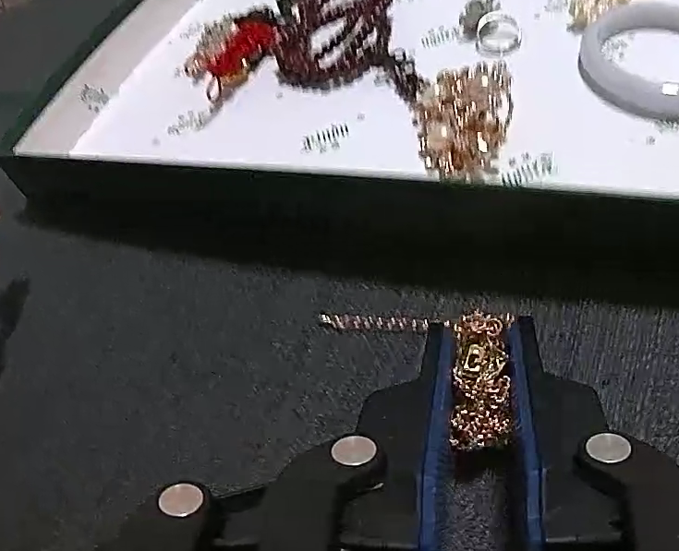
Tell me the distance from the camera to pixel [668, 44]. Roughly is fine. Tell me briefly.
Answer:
Along the camera's viewing axis, pixel [668, 44] is 191 millimetres out.
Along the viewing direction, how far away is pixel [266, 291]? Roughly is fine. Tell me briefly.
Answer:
The picture puts pixel [266, 291] at a depth of 179 millimetres.
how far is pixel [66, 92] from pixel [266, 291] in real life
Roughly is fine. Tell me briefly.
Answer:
The straight-line distance between pixel [266, 291] and pixel [66, 92] is 166 millimetres.
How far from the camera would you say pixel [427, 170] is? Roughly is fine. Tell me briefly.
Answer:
From the lens, pixel [427, 170] is about 187 millimetres away.
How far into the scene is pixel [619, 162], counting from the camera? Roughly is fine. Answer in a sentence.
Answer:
Seen from the camera, pixel [619, 162] lies at a depth of 166 millimetres.
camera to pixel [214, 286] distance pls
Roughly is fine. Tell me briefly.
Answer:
Looking through the camera, pixel [214, 286] is about 186 millimetres away.
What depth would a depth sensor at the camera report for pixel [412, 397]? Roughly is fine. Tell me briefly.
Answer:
The distance between the lens and pixel [412, 397] is 97 millimetres.
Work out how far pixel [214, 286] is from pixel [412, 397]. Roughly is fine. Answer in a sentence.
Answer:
Measured point to point, pixel [214, 286] and pixel [412, 397] are 105 millimetres apart.
